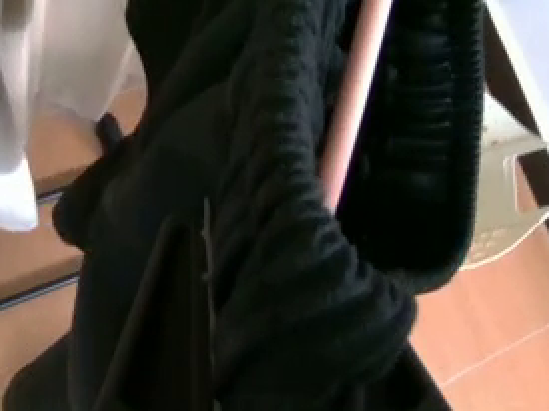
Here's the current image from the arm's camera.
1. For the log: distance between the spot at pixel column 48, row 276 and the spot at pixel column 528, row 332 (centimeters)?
~113.5cm.
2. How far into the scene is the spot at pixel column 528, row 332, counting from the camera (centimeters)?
~163.4cm.
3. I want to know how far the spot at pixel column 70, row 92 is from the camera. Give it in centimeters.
~116.6cm.
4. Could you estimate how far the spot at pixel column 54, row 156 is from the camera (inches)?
~48.8in.
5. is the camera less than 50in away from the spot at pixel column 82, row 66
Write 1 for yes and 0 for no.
1
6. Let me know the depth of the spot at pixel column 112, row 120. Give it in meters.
~1.302m.
